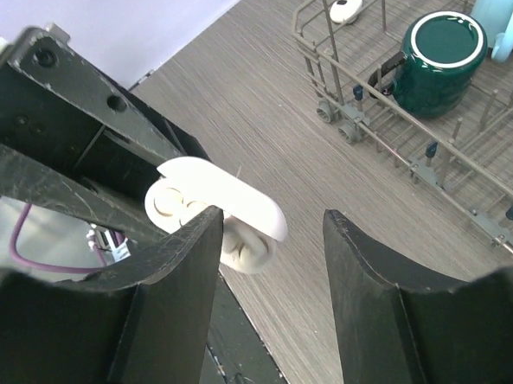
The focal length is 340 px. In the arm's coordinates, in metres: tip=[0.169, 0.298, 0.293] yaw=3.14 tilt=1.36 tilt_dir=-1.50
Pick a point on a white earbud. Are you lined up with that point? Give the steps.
White earbud: at (193, 185)
Spot straight below the gripper: (272, 217)
Gap right in the image ≈ -0.031 m
Gap up in the image ≈ 0.013 m
Image right, in the arm's axes = (cos(yaw), sin(yaw)) = (cos(3.14), sin(3.14)) = (-1.000, 0.002)
Image up, in the arm's axes = (-sin(yaw), cos(yaw)) = (-0.002, -1.000)
Move = gap right × image right + gap up × image up = -0.031 × (-1.000, 0.002) + 0.013 × (-0.002, -1.000) = (0.031, -0.013) m
Target = tip + move = (0.169, 0.298) + (0.031, -0.013) = (0.200, 0.285) m
Length of the move = √(0.031² + (-0.013)²) = 0.034 m
Lined up (within 0.02 m)? 0.034 ≥ 0.02, so no
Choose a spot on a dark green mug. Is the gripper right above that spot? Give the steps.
Dark green mug: at (445, 46)
Spot straight below the gripper: (272, 217)
Gap right in the image ≈ 0.130 m
Gap up in the image ≈ 0.221 m
Image right, in the arm's axes = (cos(yaw), sin(yaw)) = (cos(3.14), sin(3.14)) = (-1.000, 0.002)
Image up, in the arm's axes = (-sin(yaw), cos(yaw)) = (-0.002, -1.000)
Move = gap right × image right + gap up × image up = 0.130 × (-1.000, 0.002) + 0.221 × (-0.002, -1.000) = (-0.130, -0.221) m
Target = tip + move = (0.169, 0.298) + (-0.130, -0.221) = (0.039, 0.077) m
Length of the move = √((-0.130)² + (-0.221)²) = 0.256 m
Lined up (within 0.02 m)? 0.256 ≥ 0.02, so no
